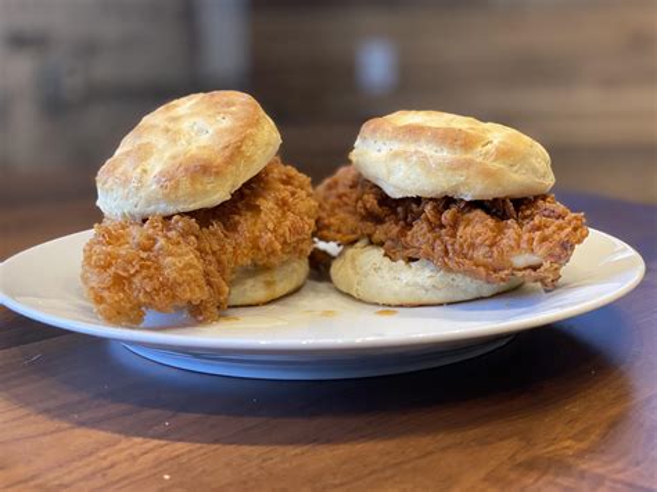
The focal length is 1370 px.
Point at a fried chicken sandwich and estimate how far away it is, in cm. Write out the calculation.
Location: (444, 211)
Edges: (319, 211), (582, 216)
Apparent size = sqrt((582 - 319)^2 + (216 - 211)^2) = 263 px
Real size ≈ 10.9 cm
Depth = focal length * real size / apparent size = 1370 * 10.9 / 263 = 56.8 cm
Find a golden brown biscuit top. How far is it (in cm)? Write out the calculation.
Location: (449, 157)
Edges: (354, 146), (550, 169)
Apparent size = sqrt((550 - 354)^2 + (169 - 146)^2) = 197 px
Real size ≈ 8.1 cm
Depth = focal length * real size / apparent size = 1370 * 8.1 / 197 = 56.3 cm
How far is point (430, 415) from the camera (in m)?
0.480
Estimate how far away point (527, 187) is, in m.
0.559
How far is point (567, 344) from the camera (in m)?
0.544
